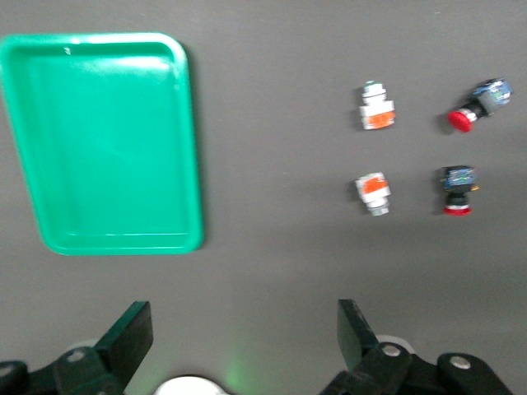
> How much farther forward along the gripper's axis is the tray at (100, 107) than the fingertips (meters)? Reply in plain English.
The approach depth from the fingertips to the tray at (100, 107) is about 0.335 m.
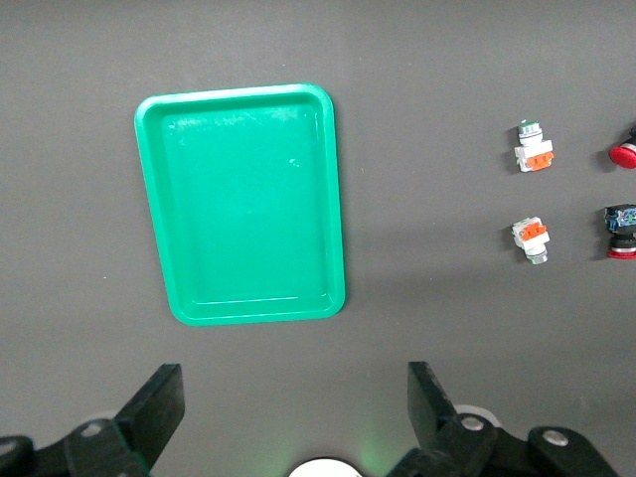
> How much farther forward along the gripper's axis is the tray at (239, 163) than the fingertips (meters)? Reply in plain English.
The approach depth from the fingertips to the tray at (239, 163) is about 0.395 m.
